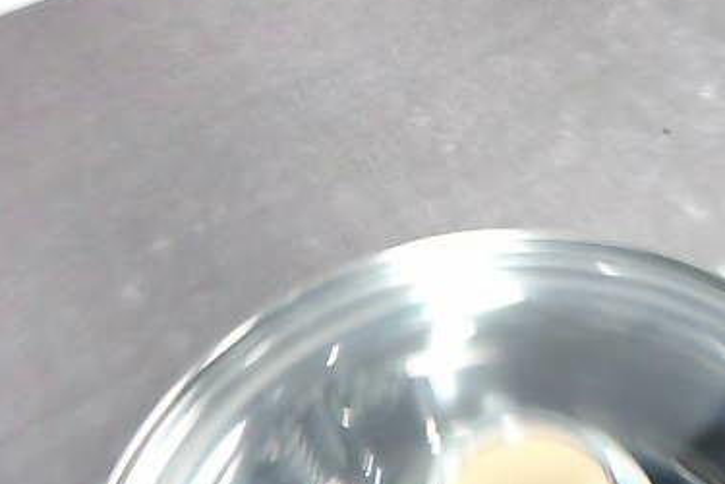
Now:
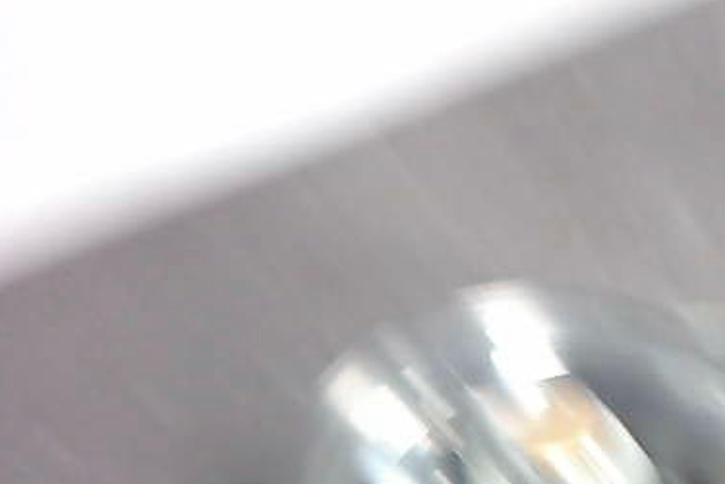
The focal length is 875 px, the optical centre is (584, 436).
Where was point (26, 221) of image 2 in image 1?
out of view
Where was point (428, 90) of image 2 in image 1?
out of view
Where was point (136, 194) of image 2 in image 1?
out of view
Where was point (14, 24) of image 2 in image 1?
out of view
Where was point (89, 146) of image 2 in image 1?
out of view
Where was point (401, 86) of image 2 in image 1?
out of view
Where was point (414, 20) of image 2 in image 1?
out of view
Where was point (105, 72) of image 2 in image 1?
out of view
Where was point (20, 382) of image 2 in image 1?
out of view
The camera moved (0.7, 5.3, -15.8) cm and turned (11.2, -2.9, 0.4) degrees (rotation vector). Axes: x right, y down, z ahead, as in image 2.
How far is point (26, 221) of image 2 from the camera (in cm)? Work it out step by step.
Same point in image 1: out of view, so can't triangulate
Depth by eye ≈ 67.3 cm
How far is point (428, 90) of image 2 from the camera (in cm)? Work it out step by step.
Same point in image 1: out of view, so can't triangulate
Depth by eye ≈ 81.4 cm
